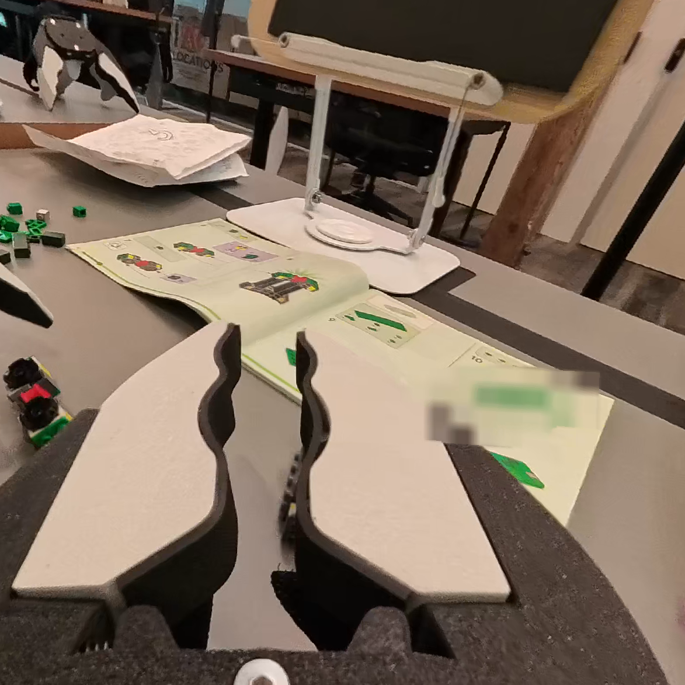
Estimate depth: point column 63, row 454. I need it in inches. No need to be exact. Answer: It's 3 inches away.
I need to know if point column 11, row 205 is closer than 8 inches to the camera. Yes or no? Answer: no
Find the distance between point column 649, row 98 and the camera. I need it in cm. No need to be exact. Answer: Estimated at 319 centimeters.
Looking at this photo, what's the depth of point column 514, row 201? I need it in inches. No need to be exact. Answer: The camera is 96 inches from point column 514, row 201.
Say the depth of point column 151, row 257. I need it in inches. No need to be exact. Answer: 15 inches from the camera.
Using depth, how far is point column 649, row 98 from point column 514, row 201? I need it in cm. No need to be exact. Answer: It comes to 143 centimeters.
